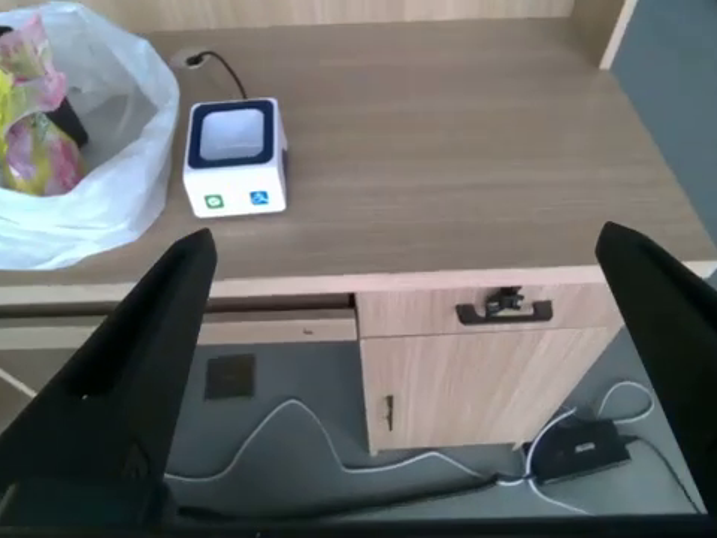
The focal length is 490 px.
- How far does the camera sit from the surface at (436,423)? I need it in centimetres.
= 89.5
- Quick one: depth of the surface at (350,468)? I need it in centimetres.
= 101.5
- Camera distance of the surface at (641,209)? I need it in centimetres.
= 50.9
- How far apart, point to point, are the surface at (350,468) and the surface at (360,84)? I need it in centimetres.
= 75.9
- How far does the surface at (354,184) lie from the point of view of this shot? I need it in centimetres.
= 53.6
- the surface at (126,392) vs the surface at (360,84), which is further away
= surface at (360,84)
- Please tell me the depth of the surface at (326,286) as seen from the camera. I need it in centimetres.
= 47.2
